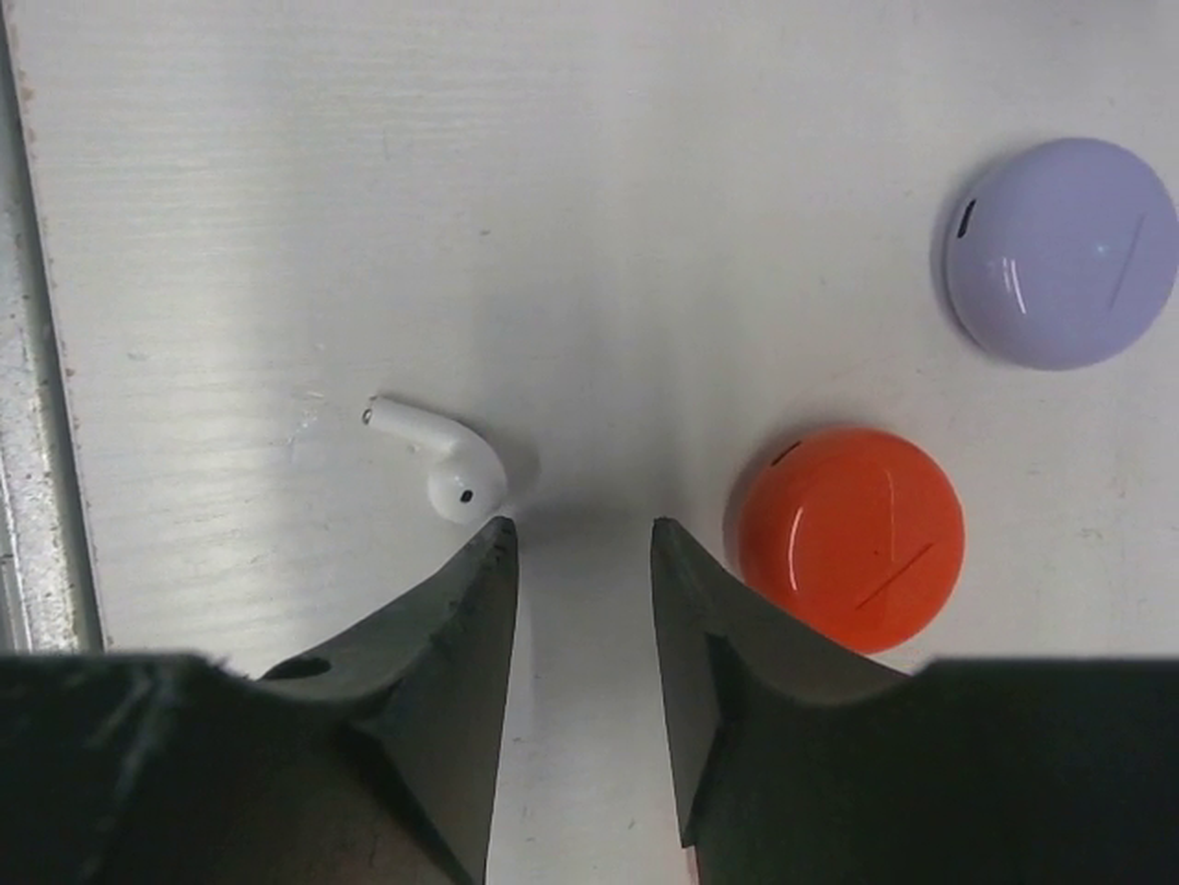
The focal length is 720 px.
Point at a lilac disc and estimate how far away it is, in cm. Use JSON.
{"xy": [1062, 244], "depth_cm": 14.7}
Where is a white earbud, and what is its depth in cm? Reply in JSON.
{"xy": [468, 478], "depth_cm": 14.8}
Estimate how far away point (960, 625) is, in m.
0.175
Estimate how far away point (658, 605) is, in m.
0.133
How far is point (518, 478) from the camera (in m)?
0.152
